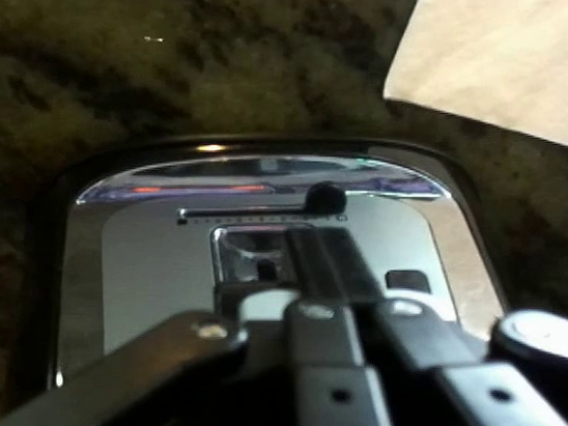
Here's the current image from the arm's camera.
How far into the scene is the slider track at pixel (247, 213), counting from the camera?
0.254 m
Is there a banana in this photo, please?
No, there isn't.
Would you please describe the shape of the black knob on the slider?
The black knob is round.
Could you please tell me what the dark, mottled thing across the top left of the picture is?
It is a dark, mottled surface that looks like a stone countertop.
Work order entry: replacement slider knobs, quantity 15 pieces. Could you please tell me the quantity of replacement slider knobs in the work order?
15 pieces
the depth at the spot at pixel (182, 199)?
0.254 m
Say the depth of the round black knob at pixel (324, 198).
0.256 m
